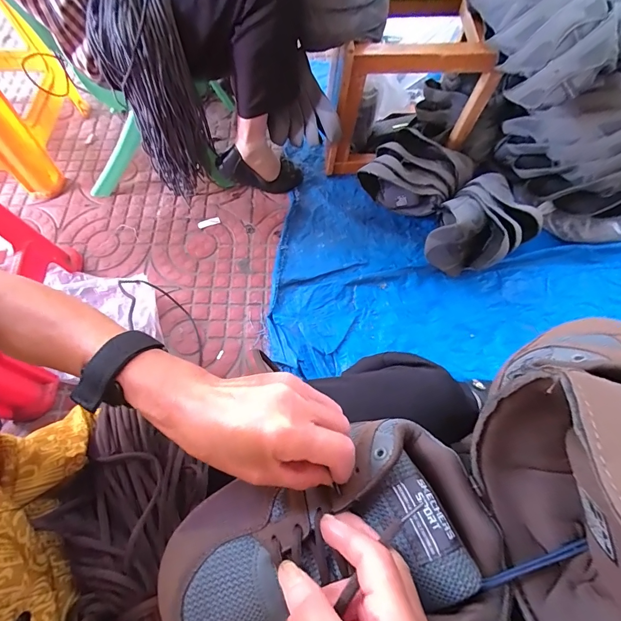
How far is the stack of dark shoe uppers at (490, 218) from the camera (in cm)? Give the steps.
Endpoints: (431, 264), (513, 193)
True span ~ 23.8 cm
Span in the image = sqrt((513 - 431)**2 + (264 - 193)**2) = 108 px
Focal length ~ 370 px
Distance = focal length * true span / span in the image = 370 * 23.8 / 108 = 81.5 cm
